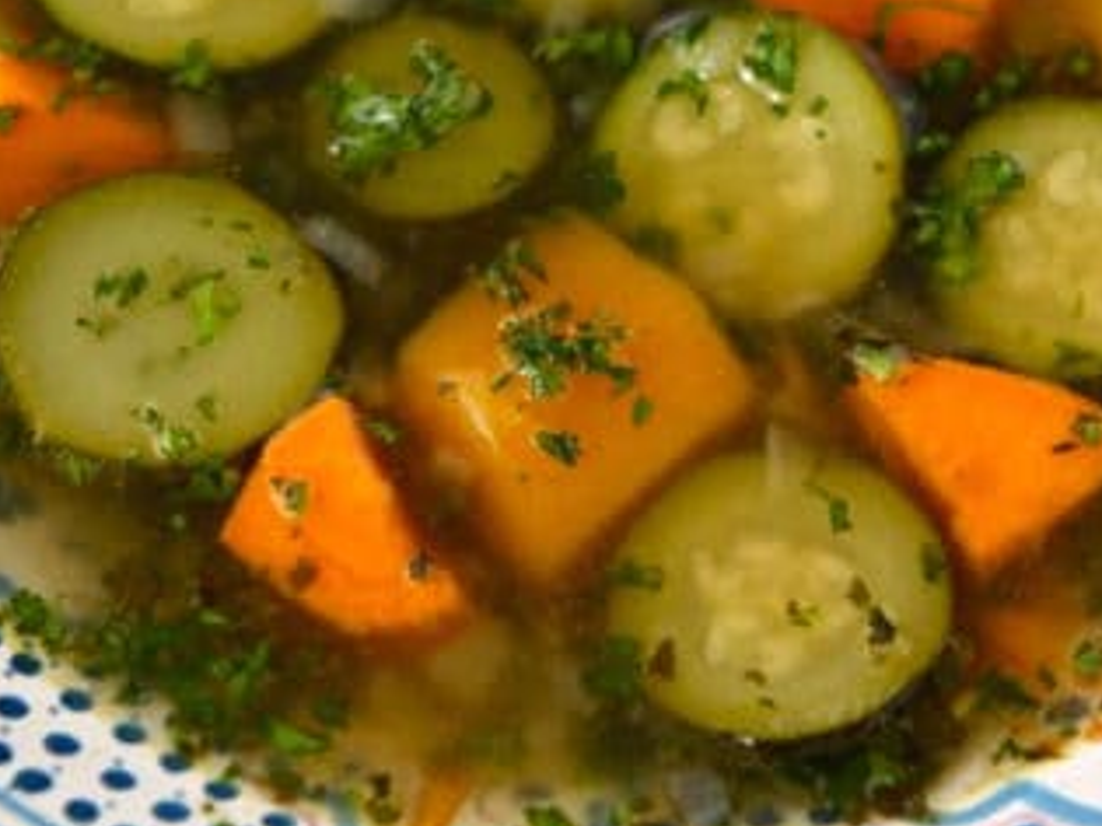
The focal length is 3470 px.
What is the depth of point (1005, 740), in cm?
35.0
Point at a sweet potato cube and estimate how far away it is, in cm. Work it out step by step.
Location: (564, 393)
Endpoints: (470, 512), (669, 271)
Span in pixels = sqrt((669 - 470)**2 + (512 - 271)**2) = 313 px
Physical span ~ 3.3 cm
Distance from the camera = focal length * physical span / span in pixels = 3470 * 3.3 / 313 = 36.6 cm
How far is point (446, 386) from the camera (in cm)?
36.8
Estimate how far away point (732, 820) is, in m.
0.348
